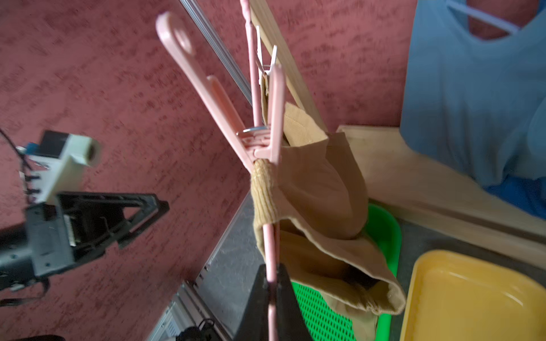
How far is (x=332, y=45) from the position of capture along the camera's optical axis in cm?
52.5

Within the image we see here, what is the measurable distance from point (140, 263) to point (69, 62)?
574 mm

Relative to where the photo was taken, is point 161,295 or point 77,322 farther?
point 161,295

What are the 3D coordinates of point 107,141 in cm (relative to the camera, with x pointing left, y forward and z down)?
(46.4, 54.6, -6.7)

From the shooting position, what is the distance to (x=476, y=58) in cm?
25.3

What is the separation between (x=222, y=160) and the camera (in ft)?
2.666

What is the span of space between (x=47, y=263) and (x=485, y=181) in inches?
24.36

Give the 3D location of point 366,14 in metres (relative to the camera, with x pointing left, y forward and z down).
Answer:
(-0.221, 0.433, -0.322)

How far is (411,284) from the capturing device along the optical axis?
1.146ft

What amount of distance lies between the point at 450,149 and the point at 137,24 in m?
0.875

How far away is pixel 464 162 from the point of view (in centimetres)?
38.9

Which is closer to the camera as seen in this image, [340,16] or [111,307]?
[340,16]

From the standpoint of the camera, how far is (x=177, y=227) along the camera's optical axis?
70.9 centimetres

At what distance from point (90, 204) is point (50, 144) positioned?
9.4cm

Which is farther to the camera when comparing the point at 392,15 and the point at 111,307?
the point at 111,307

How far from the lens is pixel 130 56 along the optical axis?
56.3cm

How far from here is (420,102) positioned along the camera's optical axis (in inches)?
17.17

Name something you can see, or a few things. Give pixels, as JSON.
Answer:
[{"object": "pink hanger", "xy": [269, 244]}, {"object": "pink clothespin", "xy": [259, 132]}]
